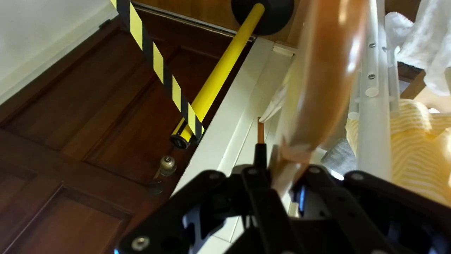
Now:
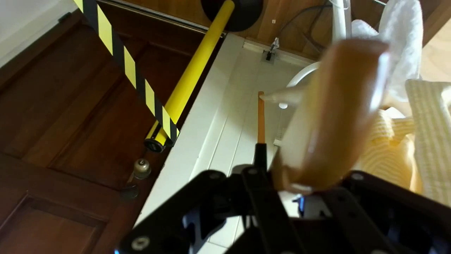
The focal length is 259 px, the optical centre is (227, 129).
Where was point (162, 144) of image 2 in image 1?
[187, 140]
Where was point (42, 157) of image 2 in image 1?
[77, 151]
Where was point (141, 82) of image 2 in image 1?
[168, 76]
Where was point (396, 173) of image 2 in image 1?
[431, 164]
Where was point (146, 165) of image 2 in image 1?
[171, 162]
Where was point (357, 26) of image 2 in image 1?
[392, 18]
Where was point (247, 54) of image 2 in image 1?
[276, 57]
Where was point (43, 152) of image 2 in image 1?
[79, 147]
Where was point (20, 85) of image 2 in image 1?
[63, 85]
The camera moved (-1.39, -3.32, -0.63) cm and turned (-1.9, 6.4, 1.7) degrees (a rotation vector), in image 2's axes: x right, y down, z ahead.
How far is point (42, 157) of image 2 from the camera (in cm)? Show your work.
Match in image 1: (77, 151)
Lens distortion: small
With the camera's turn undone = (77, 151) rotated by (1.9, -6.4, -1.7) degrees = (37, 149)
Shift in y = 149 - 157 = -8 px, too small to triangulate
Depth by eye ≈ 98.0 cm
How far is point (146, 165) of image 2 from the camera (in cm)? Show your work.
Match in image 1: (171, 162)
Lens distortion: small
With the camera's turn undone = (171, 162) rotated by (1.9, -6.4, -1.7) degrees = (141, 156)
Shift in y = 156 - 165 = -9 px, too small to triangulate
Depth by eye ≈ 97.4 cm
